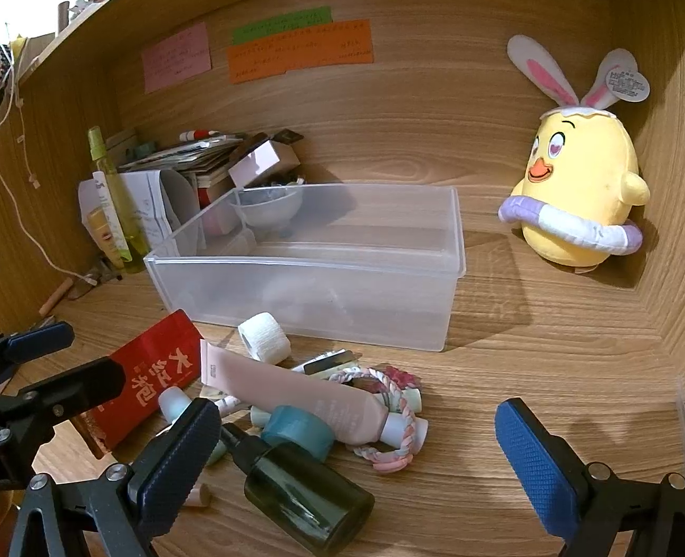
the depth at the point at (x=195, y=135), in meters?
Approximately 0.440 m.
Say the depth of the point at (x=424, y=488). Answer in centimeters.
Approximately 14.5 cm.
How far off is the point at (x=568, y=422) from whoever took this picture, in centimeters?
Approximately 15.8 cm.
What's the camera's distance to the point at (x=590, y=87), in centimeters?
Approximately 25.3 cm.
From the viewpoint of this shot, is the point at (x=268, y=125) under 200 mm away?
No.
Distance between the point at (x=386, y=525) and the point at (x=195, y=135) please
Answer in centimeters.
Approximately 53.4 cm.
